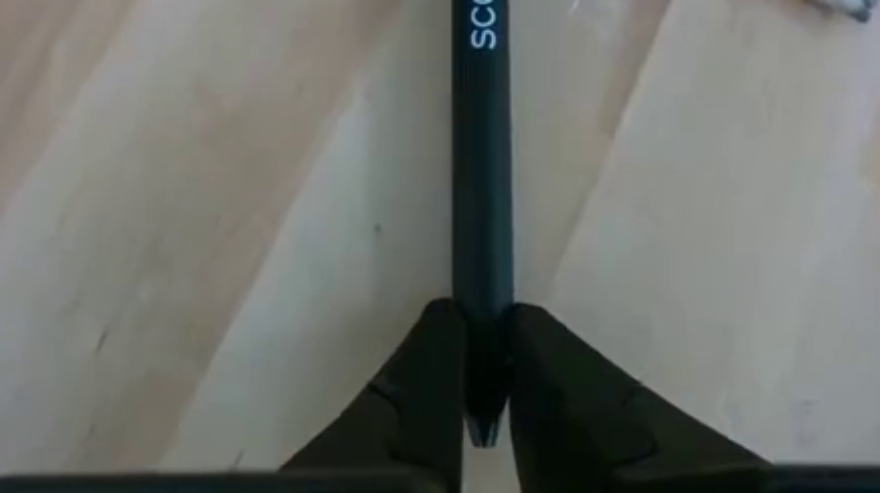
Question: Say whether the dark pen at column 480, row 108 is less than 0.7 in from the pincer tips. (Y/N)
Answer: N

